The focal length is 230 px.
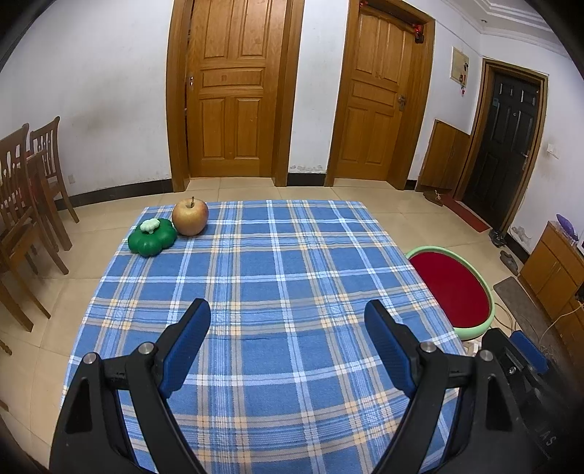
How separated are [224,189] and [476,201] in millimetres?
2944

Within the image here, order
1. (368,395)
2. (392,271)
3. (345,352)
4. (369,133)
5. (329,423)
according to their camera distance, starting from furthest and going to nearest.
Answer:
(369,133) → (392,271) → (345,352) → (368,395) → (329,423)

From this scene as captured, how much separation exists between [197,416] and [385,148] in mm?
2557

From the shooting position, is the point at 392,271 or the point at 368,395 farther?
the point at 392,271

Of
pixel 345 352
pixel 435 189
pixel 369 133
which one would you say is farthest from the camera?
pixel 435 189

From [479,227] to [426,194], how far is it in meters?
0.75

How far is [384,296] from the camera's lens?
31.2 cm

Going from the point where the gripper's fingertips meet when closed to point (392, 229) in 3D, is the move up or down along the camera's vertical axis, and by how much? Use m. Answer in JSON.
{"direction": "up", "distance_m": 0.117}

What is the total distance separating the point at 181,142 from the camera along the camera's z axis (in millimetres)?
1579

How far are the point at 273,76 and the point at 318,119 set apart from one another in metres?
0.54

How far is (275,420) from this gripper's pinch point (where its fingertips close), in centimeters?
14.7

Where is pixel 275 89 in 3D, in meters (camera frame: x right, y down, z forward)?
(-0.120, -1.262, 1.559)

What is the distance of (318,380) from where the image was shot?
207mm

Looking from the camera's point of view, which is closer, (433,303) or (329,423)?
(329,423)

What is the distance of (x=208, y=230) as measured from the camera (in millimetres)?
408

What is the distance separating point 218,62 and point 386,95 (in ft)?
5.25

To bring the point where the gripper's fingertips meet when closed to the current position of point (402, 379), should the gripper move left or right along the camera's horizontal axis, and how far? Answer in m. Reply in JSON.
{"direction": "right", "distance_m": 0.042}

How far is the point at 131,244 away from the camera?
325 millimetres

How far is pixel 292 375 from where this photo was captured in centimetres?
21.1

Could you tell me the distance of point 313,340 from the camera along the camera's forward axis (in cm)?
24.9

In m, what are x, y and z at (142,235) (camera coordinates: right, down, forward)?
(-0.257, -0.010, 0.334)

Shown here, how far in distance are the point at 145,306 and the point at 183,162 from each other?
1.78 m

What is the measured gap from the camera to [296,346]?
240mm

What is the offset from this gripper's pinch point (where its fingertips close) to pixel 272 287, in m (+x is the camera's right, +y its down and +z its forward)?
(-0.024, 0.031, 0.182)

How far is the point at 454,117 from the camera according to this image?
1.73 meters

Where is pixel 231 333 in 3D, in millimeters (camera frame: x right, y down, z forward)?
(-69, 111, 246)
